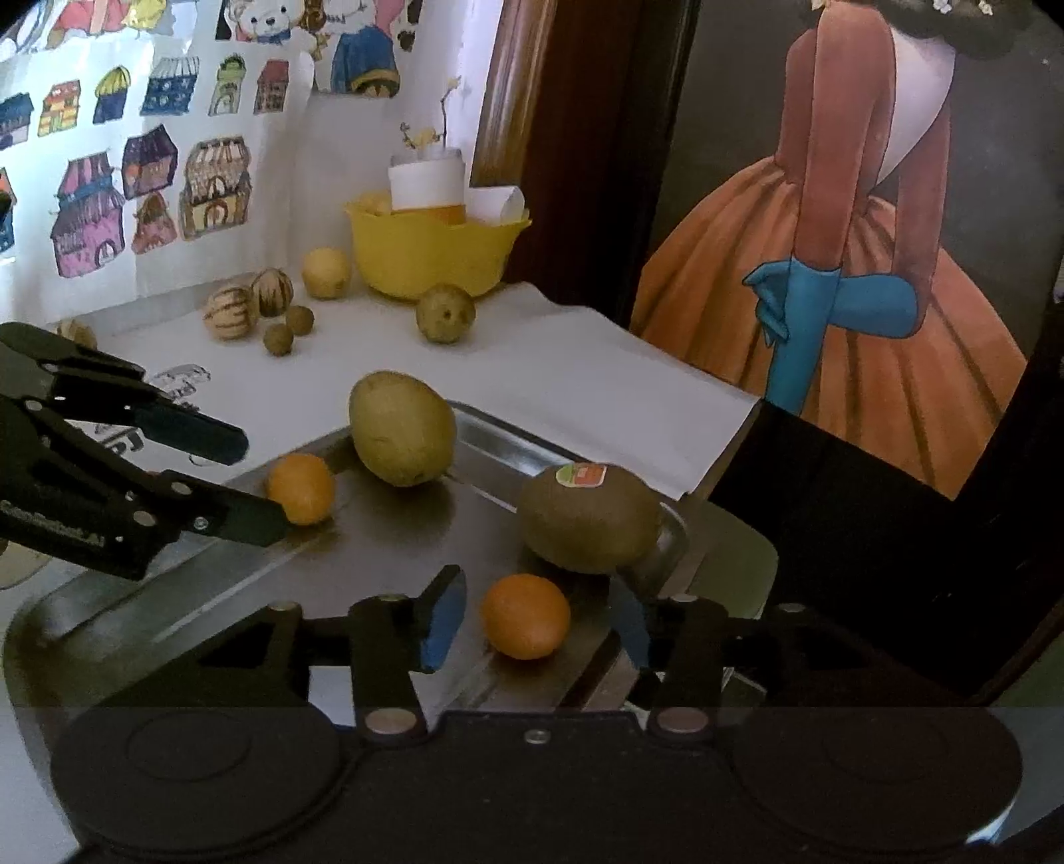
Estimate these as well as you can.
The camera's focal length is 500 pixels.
**If the striped melon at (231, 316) and the small orange at (526, 616) were slid sideways until both sat on one line of sight from the camera, which would be hidden behind the other, the striped melon or the small orange at (526, 616)?**
the striped melon

**If you subtract the horizontal image position of the striped melon from that of the small orange at (526, 616), measured from the left edge, is the result positive?**
yes

**After a quarter turn clockwise of the image, which of the small orange at (526, 616) or the striped melon lies closer to the right edge?**
the striped melon

**To start with the leftmost of the two items in the image, which should the arm pick up, the small orange at (526, 616) or the striped melon?**
the striped melon

